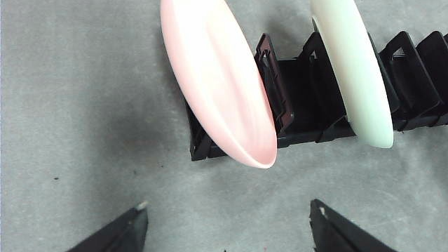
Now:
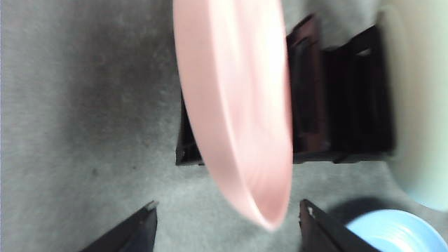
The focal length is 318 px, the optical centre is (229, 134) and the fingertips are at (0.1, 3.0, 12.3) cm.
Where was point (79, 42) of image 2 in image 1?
[111, 89]
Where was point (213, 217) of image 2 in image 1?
[227, 194]
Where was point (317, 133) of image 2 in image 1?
[285, 112]
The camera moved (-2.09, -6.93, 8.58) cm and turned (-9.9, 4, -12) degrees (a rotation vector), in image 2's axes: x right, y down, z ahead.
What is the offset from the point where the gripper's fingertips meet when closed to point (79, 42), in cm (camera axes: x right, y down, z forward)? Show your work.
In image 1: (111, 89)
Lens distortion: small
With the camera's turn undone = (111, 89) rotated by (9.9, -4, 12) degrees = (98, 1)
Parallax in y = 1 - 42 = -41 px
Pixels from centre = 1 - 134 = -133 px
Depth = (focal length * move down - pixels from centre * move ahead) / parallax = (318 * (-6.93) - (-133) * 8.58) / (-41) = (-2203.74 - (-1141.14)) / (-41) = -1062.6 / (-41) = 25.9 cm
Right of the camera = (x - centre x) * depth / focal length = (79 - 229) * 25.9 / 318 = -12.2 cm
Down from the camera = (y - centre y) * depth / focal length = (42 - 134) * 25.9 / 318 = -7.5 cm
From the fingertips = (right, down, depth) - fingertips = (-12.2, -7.5, 25.9) - (0.1, 3.0, 12.3) = (-12.3, -10.5, 13.6) cm
Between the fingers? no
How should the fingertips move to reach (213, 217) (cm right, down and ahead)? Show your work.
In image 1: (227, 194)
Lens distortion: small
With the camera's turn undone = (227, 194) rotated by (9.9, -4, 12) degrees = (198, 135)
Parallax in y = 135 - 217 = -82 px
Pixels from centre = 135 - 134 = 1 px
Depth = (focal length * move down - pixels from centre * move ahead) / parallax = (318 * (-6.93) - 1 * 8.58) / (-82) = (-2203.74 - 8.58) / (-82) = -2212.32 / (-82) = 27.0 cm
Right of the camera = (x - centre x) * depth / focal length = (213 - 229) * 27.0 / 318 = -1.4 cm
Down from the camera = (y - centre y) * depth / focal length = (217 - 134) * 27.0 / 318 = 7.0 cm
From the fingertips = (right, down, depth) - fingertips = (-1.4, 7.0, 27.0) - (0.1, 3.0, 12.3) = (-1.5, 4.0, 14.7) cm
Between the fingers? no
